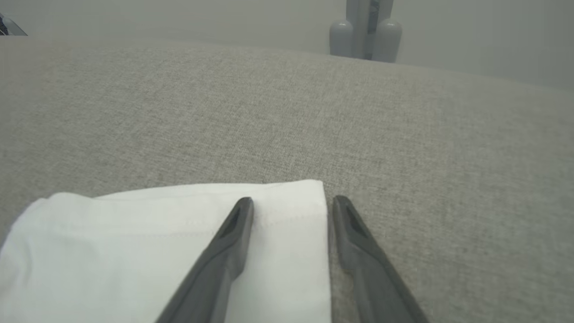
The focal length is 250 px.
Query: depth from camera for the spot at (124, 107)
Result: Around 16.5 centimetres.
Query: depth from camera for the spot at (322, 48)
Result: Around 46.8 centimetres.
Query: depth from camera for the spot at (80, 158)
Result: Around 14.0 centimetres.
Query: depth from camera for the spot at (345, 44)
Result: Around 44.5 centimetres.
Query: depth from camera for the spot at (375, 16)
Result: Around 39.4 centimetres.
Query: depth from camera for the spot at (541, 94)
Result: Around 13.2 centimetres.
